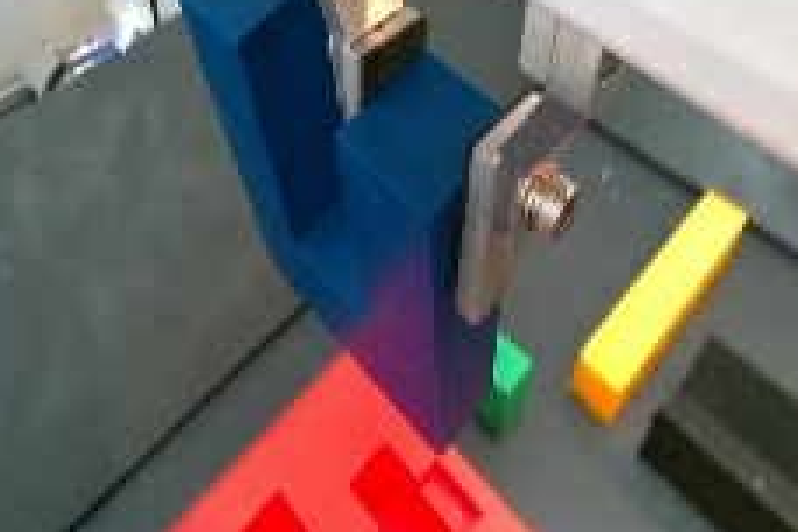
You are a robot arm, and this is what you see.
**Question:** If one person said the long yellow bar is left of the dark blue block at (365,218) and another said the dark blue block at (365,218) is left of the long yellow bar, which claim would be wrong, the first claim or the second claim?
**Answer:** the first claim

**Question:** If this photo were rotated 90 degrees clockwise, would the long yellow bar be above or below the dark blue block at (365,218)?
**Answer:** below

**Question:** Which is safer from a crop that removes the top part of the photo, the long yellow bar or the dark blue block at (365,218)?
**Answer:** the long yellow bar

